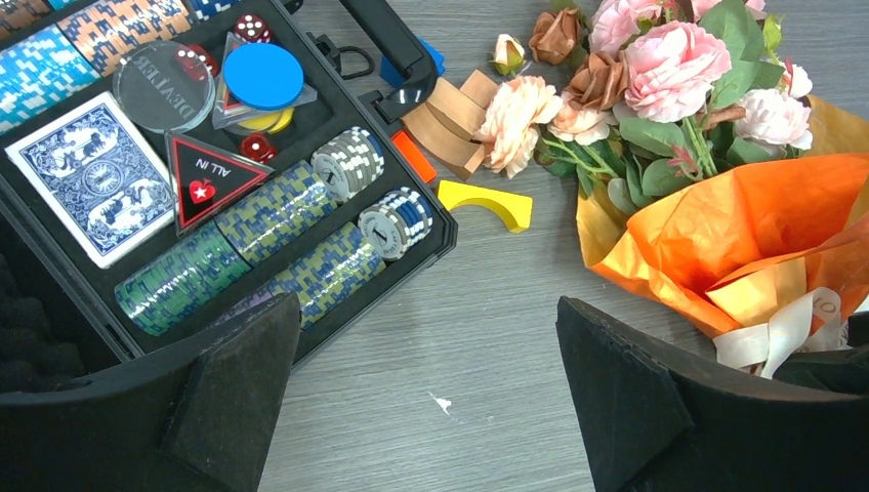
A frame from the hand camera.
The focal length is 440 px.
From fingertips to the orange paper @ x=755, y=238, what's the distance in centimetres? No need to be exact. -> 33 centimetres
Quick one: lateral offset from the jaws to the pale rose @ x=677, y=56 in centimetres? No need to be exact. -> 16 centimetres right
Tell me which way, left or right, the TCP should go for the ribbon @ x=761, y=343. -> Right
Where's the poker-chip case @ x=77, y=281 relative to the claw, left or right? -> Left
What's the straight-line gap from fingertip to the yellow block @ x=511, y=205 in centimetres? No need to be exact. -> 21 centimetres
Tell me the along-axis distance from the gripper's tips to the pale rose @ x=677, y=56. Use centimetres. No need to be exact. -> 19 centimetres
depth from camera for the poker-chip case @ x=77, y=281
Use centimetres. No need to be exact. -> 26 centimetres
